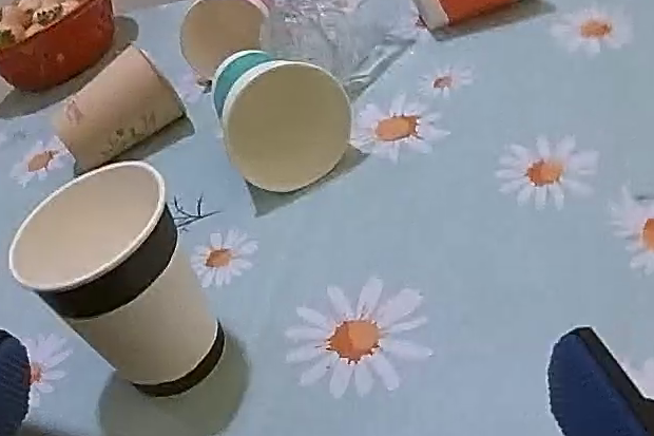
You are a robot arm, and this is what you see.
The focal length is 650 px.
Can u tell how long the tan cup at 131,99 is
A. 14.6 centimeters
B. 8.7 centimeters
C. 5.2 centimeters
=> B.
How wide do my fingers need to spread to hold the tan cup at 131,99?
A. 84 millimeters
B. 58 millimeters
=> B.
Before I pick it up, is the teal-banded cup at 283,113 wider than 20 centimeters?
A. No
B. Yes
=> A.
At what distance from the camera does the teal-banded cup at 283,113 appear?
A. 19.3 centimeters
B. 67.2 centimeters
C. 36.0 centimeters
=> C.
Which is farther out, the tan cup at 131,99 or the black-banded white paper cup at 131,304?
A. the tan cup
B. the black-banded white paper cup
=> A.
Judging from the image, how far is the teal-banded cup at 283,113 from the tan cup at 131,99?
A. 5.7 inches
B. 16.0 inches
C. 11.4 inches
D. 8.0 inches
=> A.
